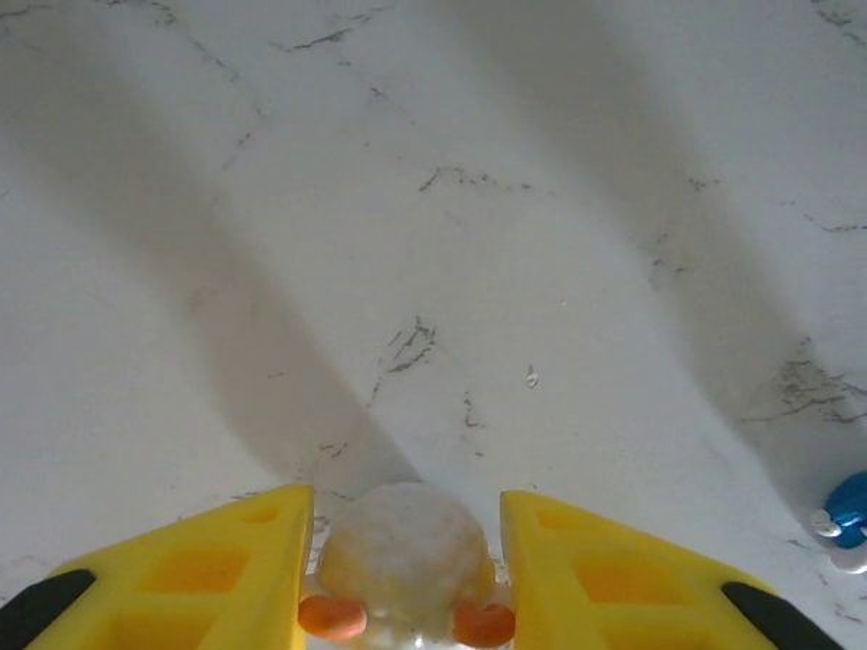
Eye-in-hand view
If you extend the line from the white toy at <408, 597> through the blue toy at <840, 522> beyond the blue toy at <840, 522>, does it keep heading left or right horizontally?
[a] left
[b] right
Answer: b
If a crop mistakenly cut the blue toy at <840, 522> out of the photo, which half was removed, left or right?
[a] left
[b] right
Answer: b
